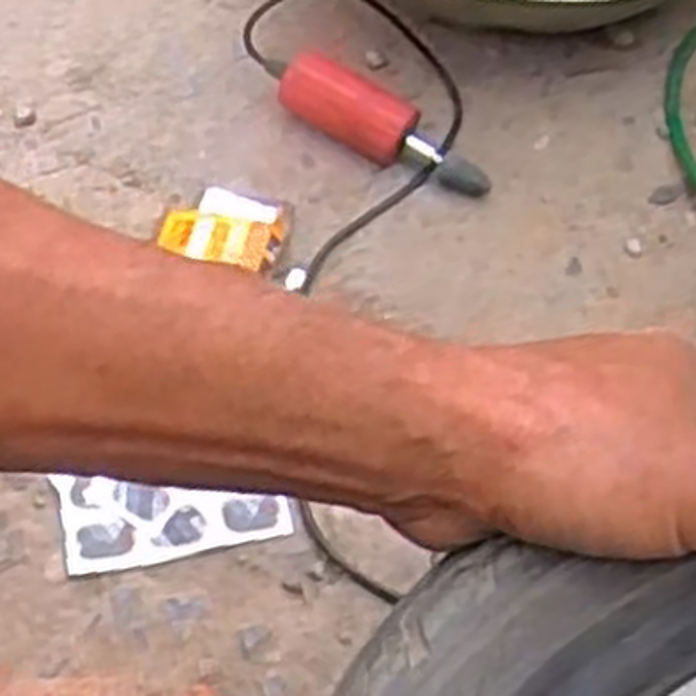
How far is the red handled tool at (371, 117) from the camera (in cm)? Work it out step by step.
Edge pixels: (279, 71), (489, 187)
Real span across the view: about 15.6 cm
Span in the image = sqrt((489 - 279)^2 + (187 - 71)^2) = 240 px
Focal length: about 1230 px
Distance = focal length * real span / span in the image = 1230 * 15.6 / 240 = 80.0 cm
